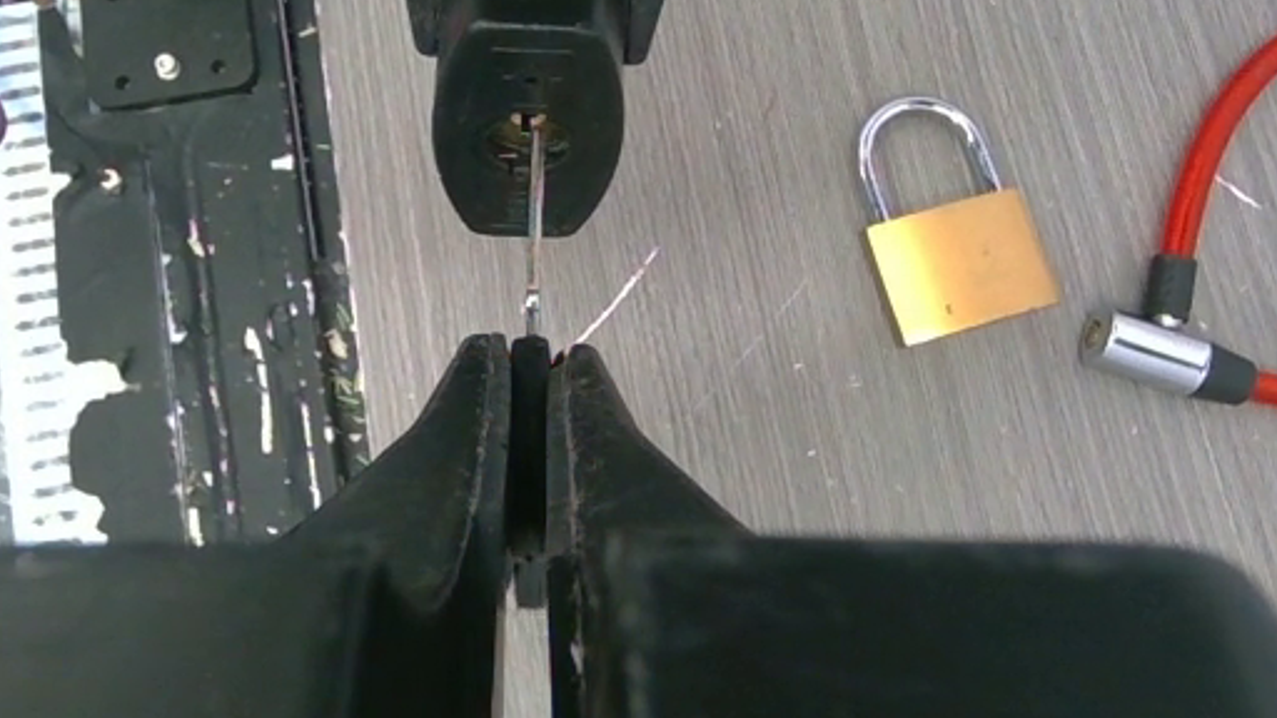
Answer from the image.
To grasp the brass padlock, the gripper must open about 63 mm.
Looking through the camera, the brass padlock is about 430 mm away.
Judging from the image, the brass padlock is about 100 mm long.
